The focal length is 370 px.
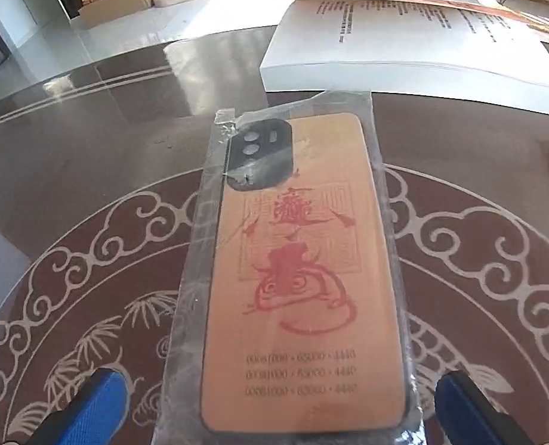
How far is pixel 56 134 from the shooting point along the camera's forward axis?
288 millimetres

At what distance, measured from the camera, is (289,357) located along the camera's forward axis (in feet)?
0.395

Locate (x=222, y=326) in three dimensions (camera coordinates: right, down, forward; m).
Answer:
(-0.020, 0.039, 0.133)

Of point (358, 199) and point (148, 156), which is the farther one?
point (148, 156)

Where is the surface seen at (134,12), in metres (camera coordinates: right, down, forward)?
(-1.023, -1.591, 2.274)

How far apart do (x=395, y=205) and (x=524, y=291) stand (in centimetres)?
7.2

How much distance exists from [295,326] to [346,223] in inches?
1.89

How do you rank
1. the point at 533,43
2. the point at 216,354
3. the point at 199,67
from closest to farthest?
the point at 216,354, the point at 533,43, the point at 199,67

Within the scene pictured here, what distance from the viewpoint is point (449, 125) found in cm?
19.3

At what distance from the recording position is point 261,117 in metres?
0.204

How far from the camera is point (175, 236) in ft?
0.596

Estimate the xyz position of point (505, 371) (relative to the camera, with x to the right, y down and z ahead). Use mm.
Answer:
(88, 54, 111)

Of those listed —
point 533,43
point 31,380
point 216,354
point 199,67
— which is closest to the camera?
point 216,354

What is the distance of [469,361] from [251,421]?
84 millimetres

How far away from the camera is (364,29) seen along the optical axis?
22.8 centimetres

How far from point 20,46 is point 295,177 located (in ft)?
15.737

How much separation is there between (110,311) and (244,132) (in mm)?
117

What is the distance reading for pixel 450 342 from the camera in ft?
0.405

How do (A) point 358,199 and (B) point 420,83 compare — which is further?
(B) point 420,83

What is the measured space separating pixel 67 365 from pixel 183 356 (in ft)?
0.238

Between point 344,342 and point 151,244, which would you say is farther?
point 151,244

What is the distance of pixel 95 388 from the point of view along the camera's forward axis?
0.088 m

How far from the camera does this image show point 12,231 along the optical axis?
22.3cm
